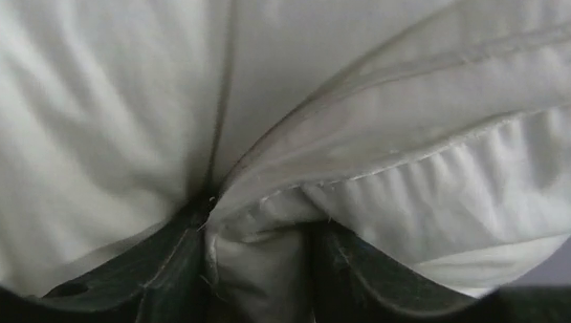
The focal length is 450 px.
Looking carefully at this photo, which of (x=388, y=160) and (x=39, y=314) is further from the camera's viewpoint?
(x=388, y=160)

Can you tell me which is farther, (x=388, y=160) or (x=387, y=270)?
(x=388, y=160)

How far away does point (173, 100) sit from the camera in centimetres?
11.7

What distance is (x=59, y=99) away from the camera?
0.354 ft

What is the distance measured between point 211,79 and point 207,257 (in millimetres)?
47

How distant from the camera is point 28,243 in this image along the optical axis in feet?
0.378

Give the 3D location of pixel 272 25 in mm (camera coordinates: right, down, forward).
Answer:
(-3, -35, 116)

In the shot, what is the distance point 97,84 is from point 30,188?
31 mm

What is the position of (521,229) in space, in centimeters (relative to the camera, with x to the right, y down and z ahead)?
(6.6, 1.9, 13.0)

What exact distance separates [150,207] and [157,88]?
0.118 feet

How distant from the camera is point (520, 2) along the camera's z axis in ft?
0.379

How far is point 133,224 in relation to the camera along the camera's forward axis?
0.128m

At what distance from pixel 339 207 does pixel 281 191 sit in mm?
15

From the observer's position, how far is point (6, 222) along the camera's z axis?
11.3 centimetres

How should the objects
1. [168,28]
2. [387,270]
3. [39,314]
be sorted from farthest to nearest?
[168,28]
[387,270]
[39,314]

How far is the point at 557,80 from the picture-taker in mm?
116

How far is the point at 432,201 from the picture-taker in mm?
118

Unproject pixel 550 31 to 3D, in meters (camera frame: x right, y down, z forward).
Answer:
(0.067, -0.033, 0.116)

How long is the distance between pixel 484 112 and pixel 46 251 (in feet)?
0.390

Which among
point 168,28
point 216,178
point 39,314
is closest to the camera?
point 39,314

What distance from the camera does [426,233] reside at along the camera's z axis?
121 millimetres

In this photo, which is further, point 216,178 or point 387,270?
point 216,178

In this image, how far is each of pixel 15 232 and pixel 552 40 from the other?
0.146 m
